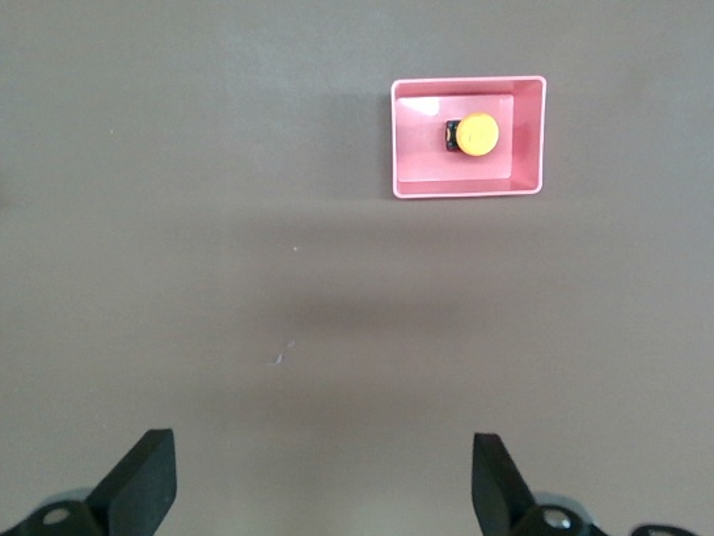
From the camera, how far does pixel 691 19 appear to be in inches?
20.35

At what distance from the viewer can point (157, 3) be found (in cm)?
50.6

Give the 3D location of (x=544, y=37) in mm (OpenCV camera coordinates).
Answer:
(195, -241, 520)

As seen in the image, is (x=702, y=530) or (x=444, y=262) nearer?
(x=444, y=262)

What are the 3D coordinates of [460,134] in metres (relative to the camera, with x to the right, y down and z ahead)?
(0.096, -0.123, 0.465)

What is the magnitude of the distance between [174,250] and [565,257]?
0.443 meters

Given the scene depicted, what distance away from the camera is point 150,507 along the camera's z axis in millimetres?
133

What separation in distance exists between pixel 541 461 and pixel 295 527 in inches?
12.89

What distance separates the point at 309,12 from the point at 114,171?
26.7cm

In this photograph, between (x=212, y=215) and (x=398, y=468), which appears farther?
(x=398, y=468)

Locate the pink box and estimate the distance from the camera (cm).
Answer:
[418, 161], 54.8 cm

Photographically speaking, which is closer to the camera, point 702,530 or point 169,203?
point 169,203

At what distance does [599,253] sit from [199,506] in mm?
581

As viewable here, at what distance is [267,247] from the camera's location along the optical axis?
1.868 ft

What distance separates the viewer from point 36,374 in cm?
60.2

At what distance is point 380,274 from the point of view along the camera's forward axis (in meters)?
0.579

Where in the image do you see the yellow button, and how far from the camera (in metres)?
(477,135), 0.463 metres

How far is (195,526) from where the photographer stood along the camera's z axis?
2.152 ft

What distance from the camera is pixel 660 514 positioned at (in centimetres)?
66.2
